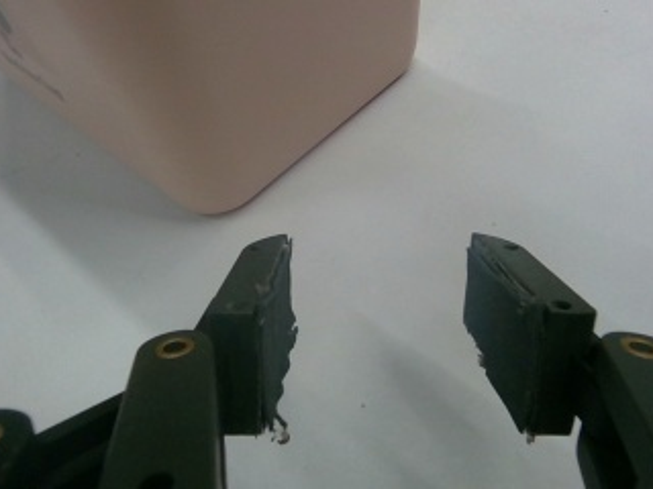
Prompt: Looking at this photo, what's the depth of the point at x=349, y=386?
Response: 0.134 metres

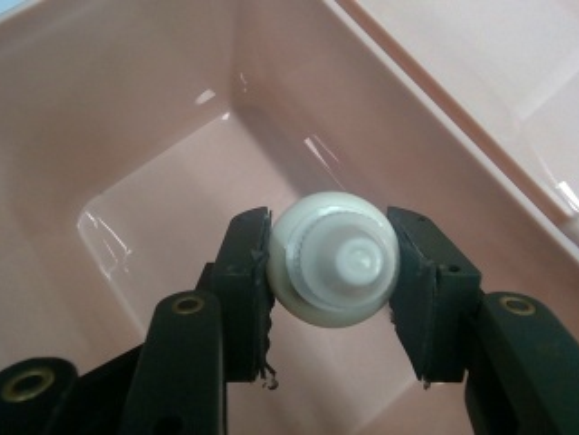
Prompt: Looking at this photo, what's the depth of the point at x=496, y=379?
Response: 0.063 metres

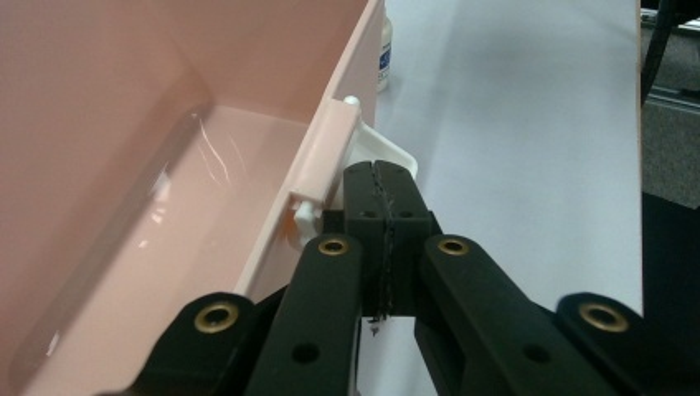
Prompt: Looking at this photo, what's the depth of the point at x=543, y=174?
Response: 0.239 metres

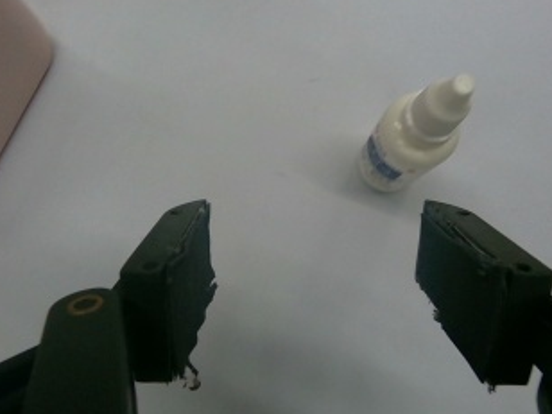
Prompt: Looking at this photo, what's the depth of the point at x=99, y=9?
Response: 0.213 metres

